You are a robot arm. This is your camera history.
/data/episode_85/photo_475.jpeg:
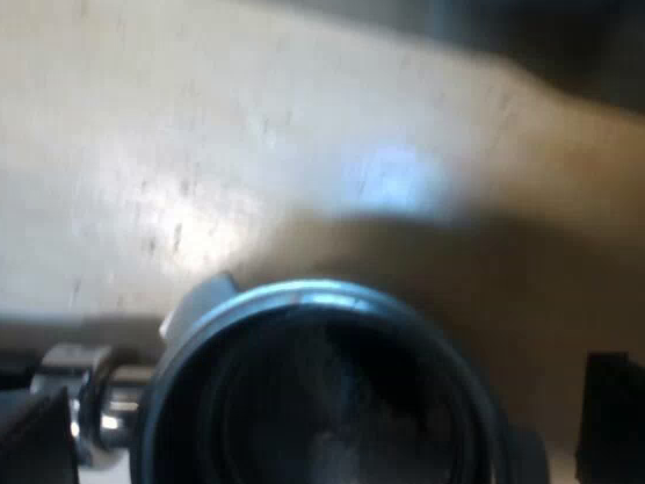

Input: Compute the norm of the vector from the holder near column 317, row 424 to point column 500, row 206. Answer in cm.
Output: ~5.2 centimetres
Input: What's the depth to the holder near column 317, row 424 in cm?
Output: ~13.1 centimetres
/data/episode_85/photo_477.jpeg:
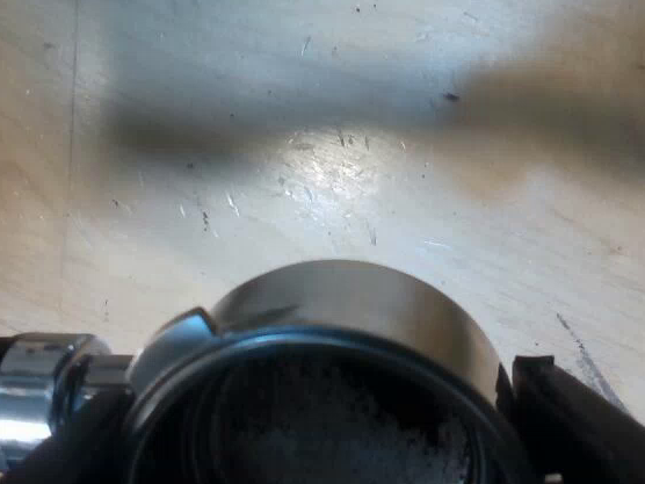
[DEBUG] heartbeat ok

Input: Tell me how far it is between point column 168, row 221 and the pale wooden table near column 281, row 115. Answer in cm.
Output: ~6.8 centimetres
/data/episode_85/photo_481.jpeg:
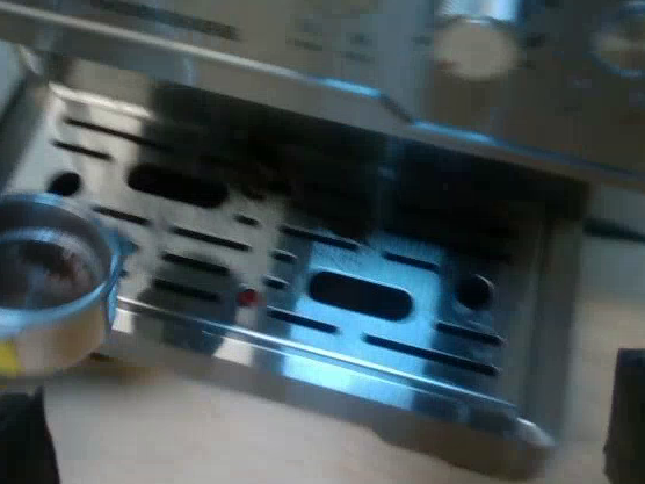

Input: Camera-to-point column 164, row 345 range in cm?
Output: ~35.2 centimetres
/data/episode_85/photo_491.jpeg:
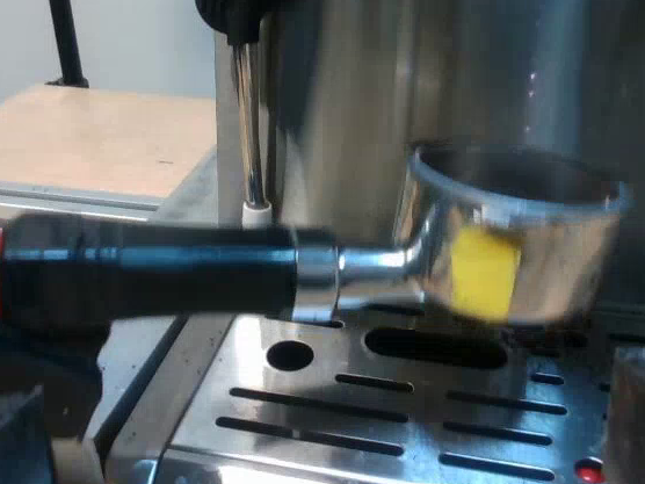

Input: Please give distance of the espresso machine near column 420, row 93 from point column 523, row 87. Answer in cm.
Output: ~3.9 centimetres
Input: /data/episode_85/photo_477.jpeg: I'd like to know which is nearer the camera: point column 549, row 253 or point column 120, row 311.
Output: point column 549, row 253
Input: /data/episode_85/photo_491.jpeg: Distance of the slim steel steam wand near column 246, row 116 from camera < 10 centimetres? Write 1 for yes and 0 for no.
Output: 0
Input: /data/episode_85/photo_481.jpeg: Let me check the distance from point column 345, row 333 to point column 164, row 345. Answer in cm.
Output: ~9.1 centimetres
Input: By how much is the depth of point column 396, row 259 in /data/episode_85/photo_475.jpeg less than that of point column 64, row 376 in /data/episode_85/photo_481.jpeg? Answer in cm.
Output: 25.2 centimetres
